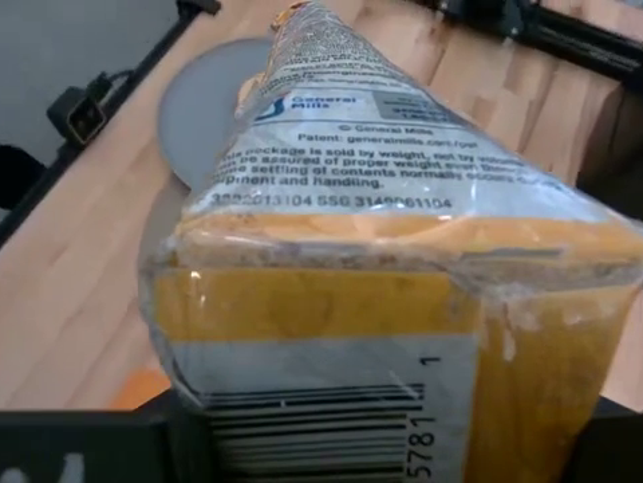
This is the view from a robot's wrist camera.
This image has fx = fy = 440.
[request] How much distance separates the camera from the spot at pixel (38, 54)?
[reply] Approximately 63.8 inches
[request] Compute the norm of the vector from the spot at pixel (23, 298) to the spot at pixel (79, 67).
[reply] Approximately 59.9 inches
[request] Camera distance of the spot at pixel (594, 103)?
[reply] Approximately 24.2 inches
[request] Which is closer to where the photo was taken from, the spot at pixel (310, 152) or the spot at pixel (79, 67)?
[reply] The spot at pixel (310, 152)
[request] Figure out the depth difference between the spot at pixel (168, 176) and the closer spot at pixel (23, 298)
[reply] Approximately 2.8 inches
[request] how far away is the spot at pixel (612, 48) from the camera in this shot
[reply] Approximately 25.4 inches
[request] What's the 3D distance the spot at pixel (594, 103) to the spot at pixel (38, 54)?
[reply] Approximately 72.8 inches
